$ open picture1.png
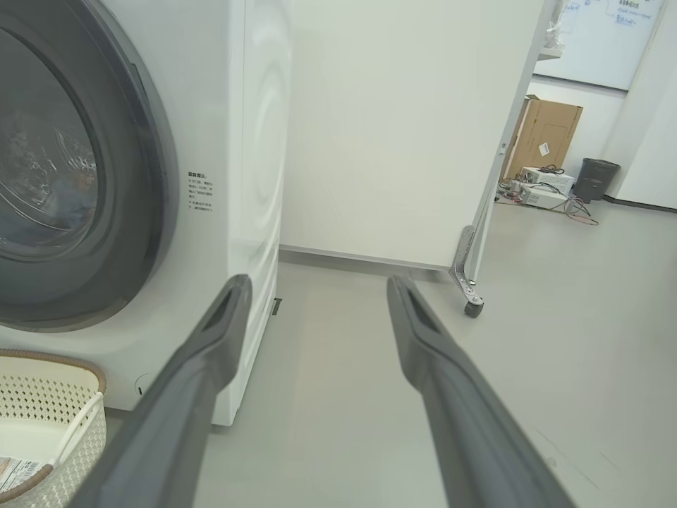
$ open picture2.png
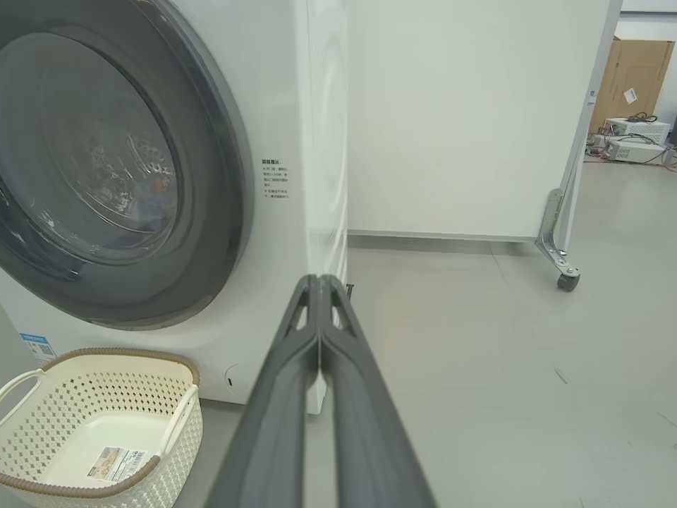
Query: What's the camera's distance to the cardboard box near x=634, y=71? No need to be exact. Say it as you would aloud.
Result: two hundred seventy-six centimetres
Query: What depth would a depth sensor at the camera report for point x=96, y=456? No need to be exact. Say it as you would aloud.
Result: fifty centimetres
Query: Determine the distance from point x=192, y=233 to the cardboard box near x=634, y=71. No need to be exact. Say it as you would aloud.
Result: three hundred sixty-two centimetres
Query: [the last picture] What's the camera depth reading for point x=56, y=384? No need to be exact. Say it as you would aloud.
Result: fifty-one centimetres
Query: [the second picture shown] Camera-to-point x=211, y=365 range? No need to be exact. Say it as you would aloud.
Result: fifty-four centimetres
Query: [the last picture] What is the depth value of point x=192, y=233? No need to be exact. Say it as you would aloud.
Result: forty-one centimetres
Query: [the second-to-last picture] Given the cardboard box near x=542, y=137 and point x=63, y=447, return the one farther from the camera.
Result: the cardboard box near x=542, y=137
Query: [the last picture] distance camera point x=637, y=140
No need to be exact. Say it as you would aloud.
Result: two hundred fifty-four centimetres
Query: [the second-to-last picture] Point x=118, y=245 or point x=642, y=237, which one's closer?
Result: point x=118, y=245
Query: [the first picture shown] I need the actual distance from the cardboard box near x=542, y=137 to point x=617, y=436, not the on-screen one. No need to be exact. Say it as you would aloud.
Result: three hundred seven centimetres
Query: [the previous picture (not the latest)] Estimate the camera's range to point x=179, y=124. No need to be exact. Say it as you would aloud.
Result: thirty-six centimetres
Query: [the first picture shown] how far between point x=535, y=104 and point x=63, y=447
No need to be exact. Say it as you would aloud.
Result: three hundred sixty-three centimetres
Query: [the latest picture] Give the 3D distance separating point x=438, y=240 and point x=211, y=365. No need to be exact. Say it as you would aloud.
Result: ninety-seven centimetres
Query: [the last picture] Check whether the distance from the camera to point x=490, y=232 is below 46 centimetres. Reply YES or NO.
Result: NO
